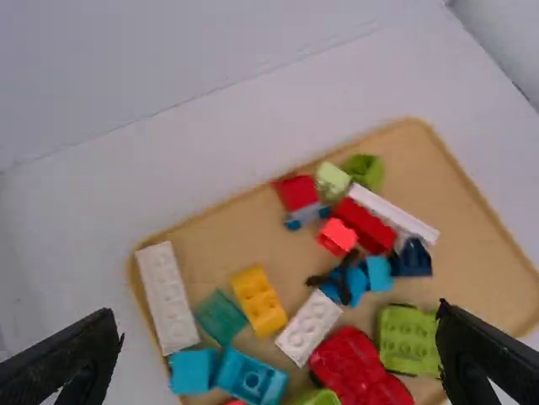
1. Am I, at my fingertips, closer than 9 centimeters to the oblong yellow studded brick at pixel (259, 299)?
Nope.
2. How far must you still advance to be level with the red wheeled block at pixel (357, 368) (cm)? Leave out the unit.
12.4
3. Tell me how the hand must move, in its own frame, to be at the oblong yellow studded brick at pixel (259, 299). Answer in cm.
left 1.6, down 13.6 and forward 16.2
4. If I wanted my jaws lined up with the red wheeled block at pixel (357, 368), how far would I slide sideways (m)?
right 0.070
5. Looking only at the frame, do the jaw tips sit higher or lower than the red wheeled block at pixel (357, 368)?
Higher.
